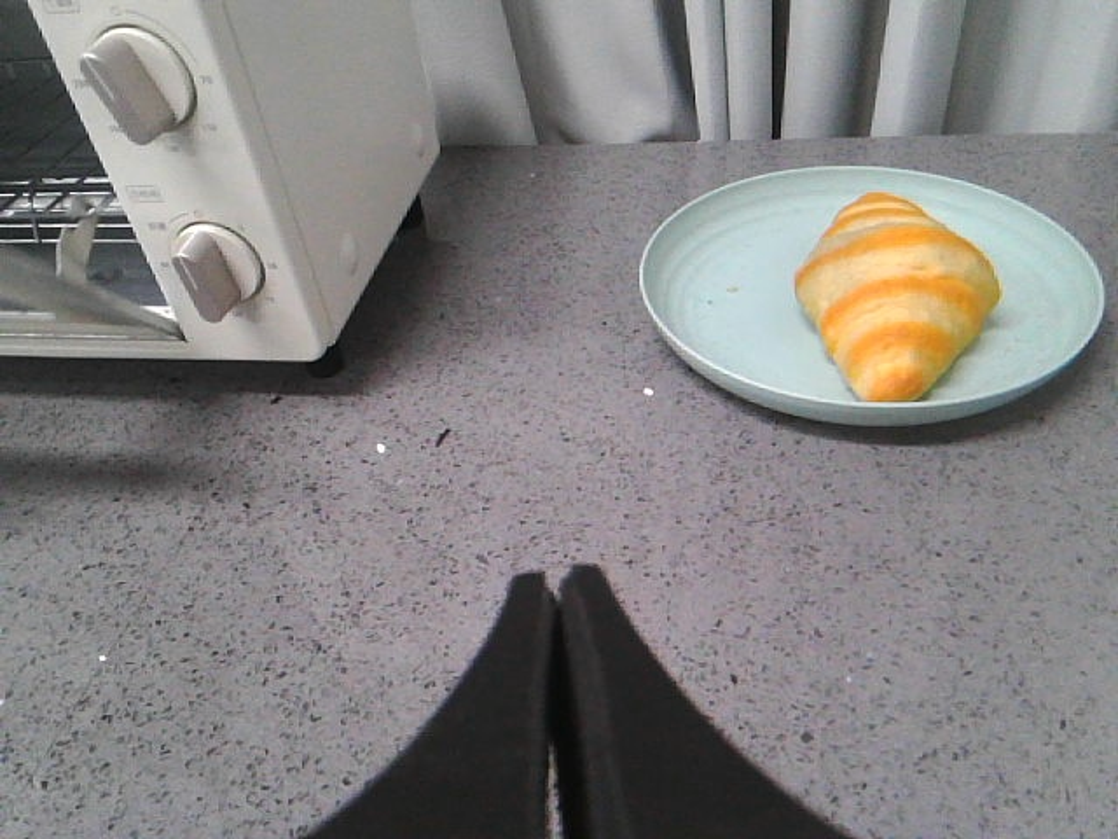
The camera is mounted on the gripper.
<question>gripper aperture needed for the bread at (895, 289), in mm? Digits only.</question>
<answer>81</answer>
<question>Give the depth of the bread at (895, 289) relative to the camera. Answer in mm. Digits only.</question>
<answer>354</answer>
